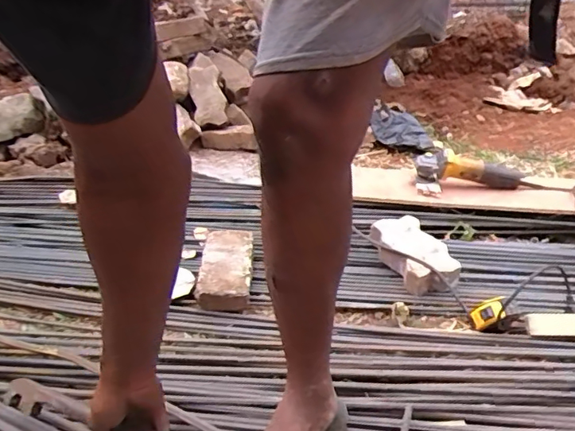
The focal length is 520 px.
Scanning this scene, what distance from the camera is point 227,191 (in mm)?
1480

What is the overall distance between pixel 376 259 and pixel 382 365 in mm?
287

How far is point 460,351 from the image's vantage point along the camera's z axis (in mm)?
998

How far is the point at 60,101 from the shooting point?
0.328 metres

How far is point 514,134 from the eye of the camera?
2309mm

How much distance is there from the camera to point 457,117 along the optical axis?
7.826 ft

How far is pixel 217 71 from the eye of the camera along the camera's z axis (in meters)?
1.940

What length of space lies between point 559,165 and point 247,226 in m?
1.265

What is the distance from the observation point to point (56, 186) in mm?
1534

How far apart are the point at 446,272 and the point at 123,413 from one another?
2.436 ft

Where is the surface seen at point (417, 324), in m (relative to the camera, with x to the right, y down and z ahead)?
(0.267, 0.223, 1.071)

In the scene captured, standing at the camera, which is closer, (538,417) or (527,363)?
(538,417)

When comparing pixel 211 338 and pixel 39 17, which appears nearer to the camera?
pixel 39 17

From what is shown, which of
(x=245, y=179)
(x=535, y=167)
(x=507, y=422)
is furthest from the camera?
(x=535, y=167)

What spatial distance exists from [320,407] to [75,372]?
482 mm

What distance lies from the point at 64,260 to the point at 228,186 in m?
0.487

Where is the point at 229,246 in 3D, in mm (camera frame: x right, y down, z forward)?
(-131, 71, 1165)

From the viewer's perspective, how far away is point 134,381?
56.7 centimetres

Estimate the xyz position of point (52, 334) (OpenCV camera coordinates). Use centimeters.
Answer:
(-46.1, 23.4, 101.3)

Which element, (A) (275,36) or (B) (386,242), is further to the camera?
(B) (386,242)

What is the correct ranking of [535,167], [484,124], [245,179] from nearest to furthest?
[245,179] < [535,167] < [484,124]

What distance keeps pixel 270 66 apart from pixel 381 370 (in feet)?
2.171

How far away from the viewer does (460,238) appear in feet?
4.349
